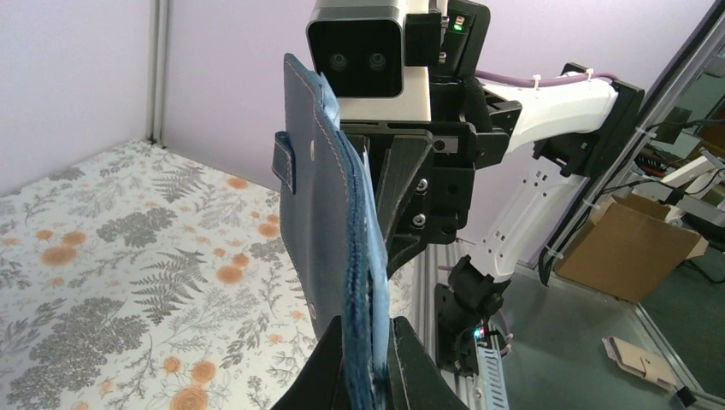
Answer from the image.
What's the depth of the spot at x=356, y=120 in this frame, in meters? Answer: 0.200 meters
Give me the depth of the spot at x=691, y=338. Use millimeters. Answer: 2421 millimeters
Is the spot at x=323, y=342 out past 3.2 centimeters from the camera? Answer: yep
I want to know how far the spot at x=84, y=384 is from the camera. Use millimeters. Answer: 408 millimeters
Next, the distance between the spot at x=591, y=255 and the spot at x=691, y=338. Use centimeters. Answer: 234.8 centimeters
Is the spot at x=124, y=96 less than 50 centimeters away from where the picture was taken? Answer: nope
